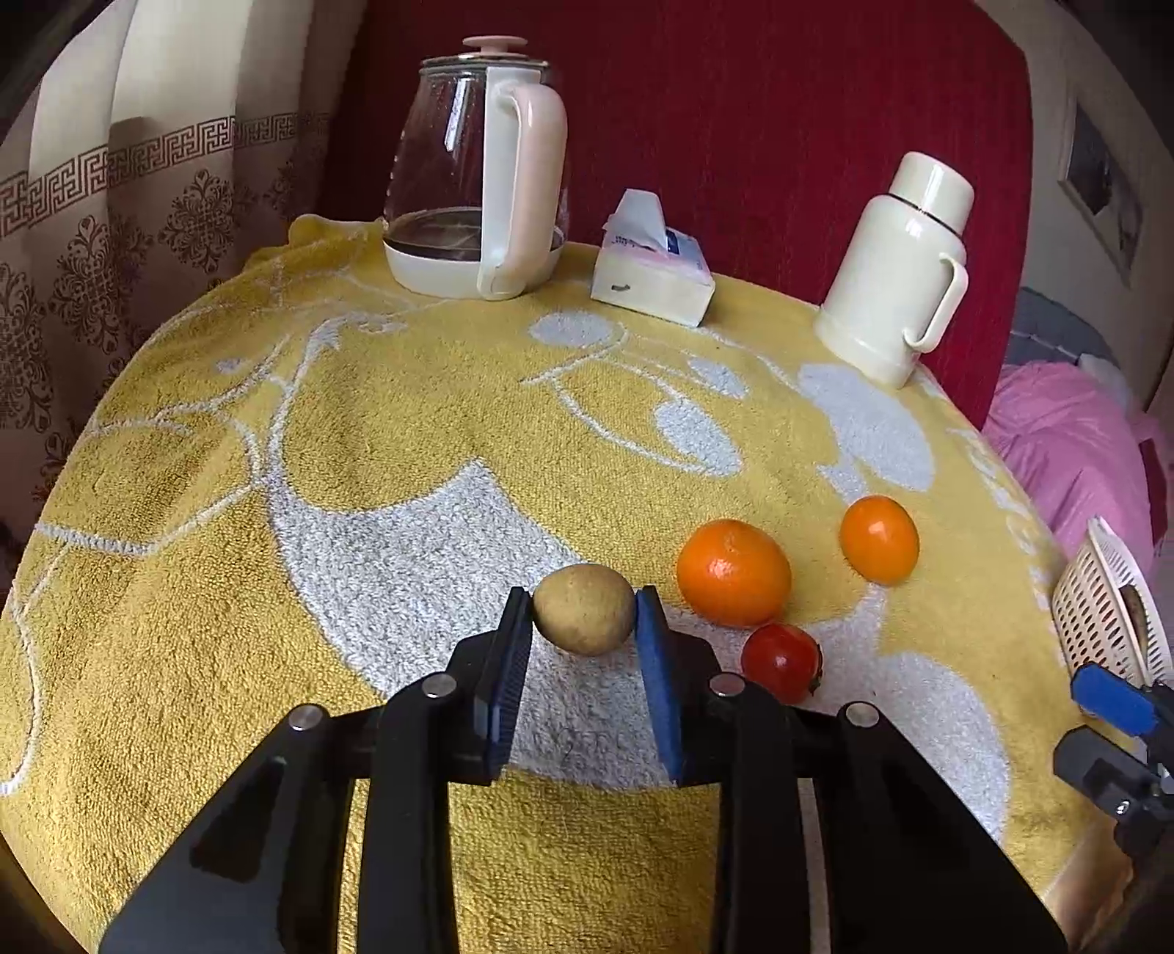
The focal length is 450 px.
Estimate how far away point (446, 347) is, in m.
0.24
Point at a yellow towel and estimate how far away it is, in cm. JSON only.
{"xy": [315, 488], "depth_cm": 15.7}
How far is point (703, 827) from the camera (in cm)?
10.2
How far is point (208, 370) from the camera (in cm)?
18.8
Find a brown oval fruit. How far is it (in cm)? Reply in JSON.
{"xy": [585, 607], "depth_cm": 11.4}
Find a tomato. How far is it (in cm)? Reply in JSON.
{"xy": [780, 657], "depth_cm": 12.6}
